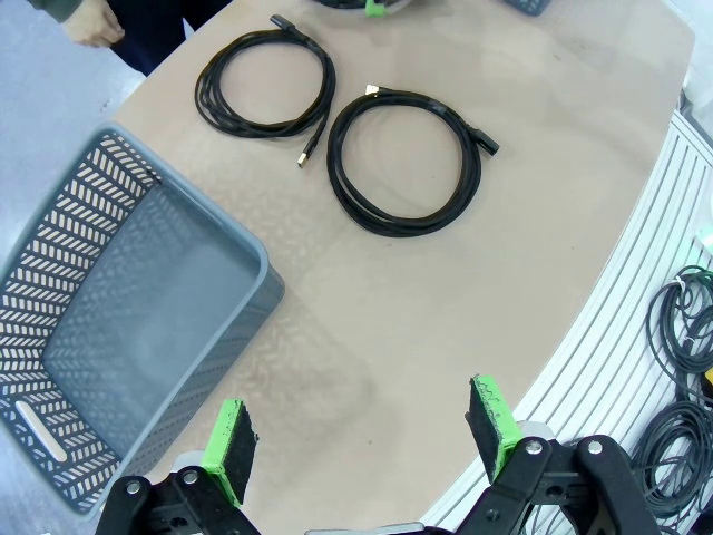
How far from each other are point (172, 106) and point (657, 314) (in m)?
0.785

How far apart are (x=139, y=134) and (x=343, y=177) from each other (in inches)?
10.51

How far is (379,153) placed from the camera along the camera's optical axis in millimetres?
423

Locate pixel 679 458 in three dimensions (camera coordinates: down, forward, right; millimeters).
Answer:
(324, 482, 563)

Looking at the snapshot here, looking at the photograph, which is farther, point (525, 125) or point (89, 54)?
point (89, 54)

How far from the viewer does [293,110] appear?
16.99 inches

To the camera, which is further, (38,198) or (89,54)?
(89,54)

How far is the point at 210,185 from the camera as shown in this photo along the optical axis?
1.377ft

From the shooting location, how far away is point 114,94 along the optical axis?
1.380 meters

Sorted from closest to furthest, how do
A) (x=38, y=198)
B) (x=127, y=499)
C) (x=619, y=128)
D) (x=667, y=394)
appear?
(x=127, y=499)
(x=619, y=128)
(x=667, y=394)
(x=38, y=198)

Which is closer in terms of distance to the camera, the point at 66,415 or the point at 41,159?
the point at 66,415

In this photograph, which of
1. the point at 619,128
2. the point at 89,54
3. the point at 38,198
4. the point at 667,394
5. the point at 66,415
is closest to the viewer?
the point at 66,415

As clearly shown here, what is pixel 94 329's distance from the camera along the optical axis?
39.4 centimetres

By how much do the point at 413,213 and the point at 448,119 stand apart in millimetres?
116

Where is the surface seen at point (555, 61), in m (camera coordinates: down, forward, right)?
(-0.283, 0.444, 0.268)

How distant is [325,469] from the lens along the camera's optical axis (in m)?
0.377

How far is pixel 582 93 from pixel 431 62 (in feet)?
0.678

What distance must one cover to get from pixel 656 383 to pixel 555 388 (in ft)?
0.681

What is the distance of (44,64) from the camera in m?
1.425

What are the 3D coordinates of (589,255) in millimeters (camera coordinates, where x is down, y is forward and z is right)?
(-19, 406, 266)

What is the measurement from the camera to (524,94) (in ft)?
1.427

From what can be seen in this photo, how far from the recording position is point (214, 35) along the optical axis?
0.451 meters

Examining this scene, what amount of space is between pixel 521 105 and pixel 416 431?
1.288 ft
